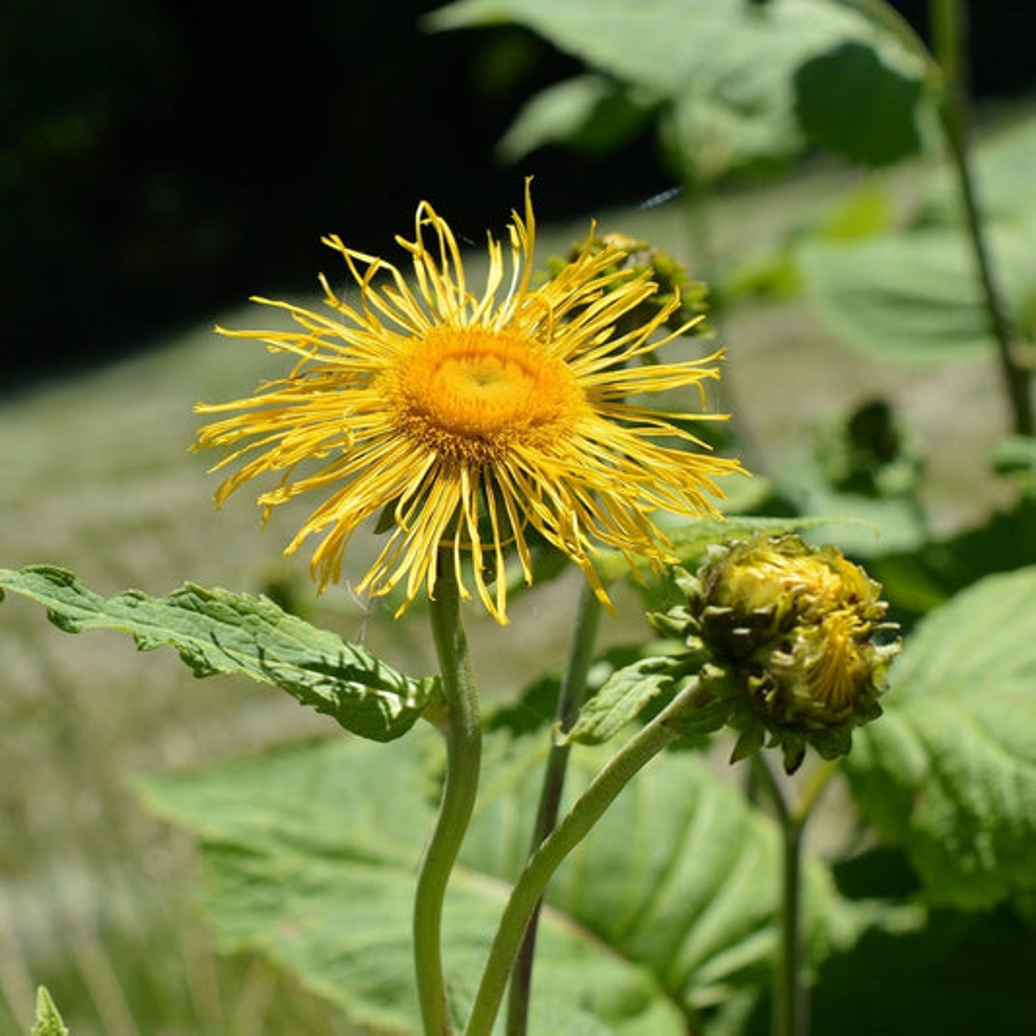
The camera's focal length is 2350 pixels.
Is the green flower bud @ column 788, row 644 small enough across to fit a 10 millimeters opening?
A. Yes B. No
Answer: B.
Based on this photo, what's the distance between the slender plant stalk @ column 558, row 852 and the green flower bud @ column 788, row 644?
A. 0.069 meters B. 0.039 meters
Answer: B.
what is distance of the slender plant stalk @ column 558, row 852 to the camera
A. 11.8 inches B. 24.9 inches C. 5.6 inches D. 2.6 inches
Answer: A.
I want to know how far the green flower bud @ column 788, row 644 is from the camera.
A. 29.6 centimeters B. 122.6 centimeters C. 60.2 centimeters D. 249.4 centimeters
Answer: A.
